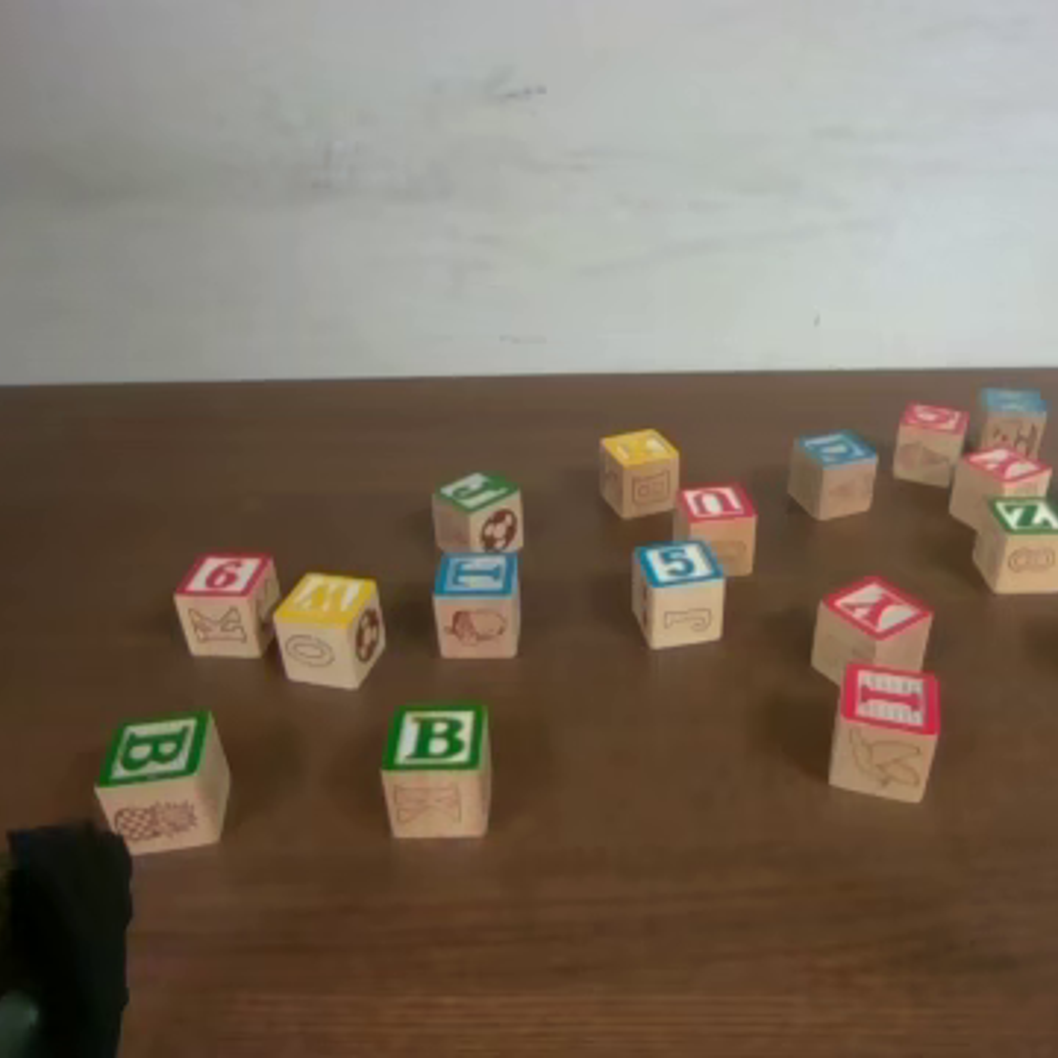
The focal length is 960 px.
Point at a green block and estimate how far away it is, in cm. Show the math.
Location: (433, 745)
Opposite edges: (389, 737), (486, 737)
Span in the image = 486 - 389 = 97 px
Physical span ≈ 3.1 cm
Depth = focal length * physical span / span in the image = 960 * 3.1 / 97 = 30.7 cm
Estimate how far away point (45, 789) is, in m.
0.32
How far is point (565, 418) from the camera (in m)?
0.56
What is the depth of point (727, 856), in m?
0.30
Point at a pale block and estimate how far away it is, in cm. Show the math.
Location: (230, 586)
Opposite edges: (222, 653), (228, 556)
Span in the image = sqrt((228 - 222)^2 + (653 - 556)^2) = 97 px
Physical span ≈ 3.9 cm
Depth = focal length * physical span / span in the image = 960 * 3.9 / 97 = 38.6 cm
